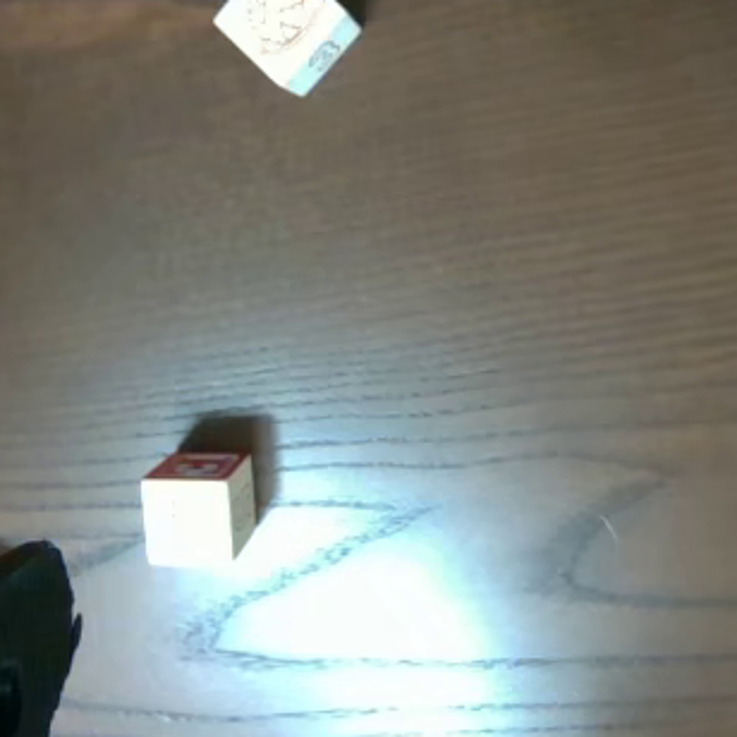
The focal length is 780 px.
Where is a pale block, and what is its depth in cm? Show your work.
Location: (199, 484)
Edge pixels: (198, 455), (198, 565)
Size in pixels = 565 − 455 = 110 px
Real size ≈ 3.7 cm
Depth = focal length × real size / size in pixels = 780 × 3.7 / 110 = 26.2 cm
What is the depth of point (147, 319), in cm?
28.2
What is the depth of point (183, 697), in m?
0.302
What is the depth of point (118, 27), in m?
0.268
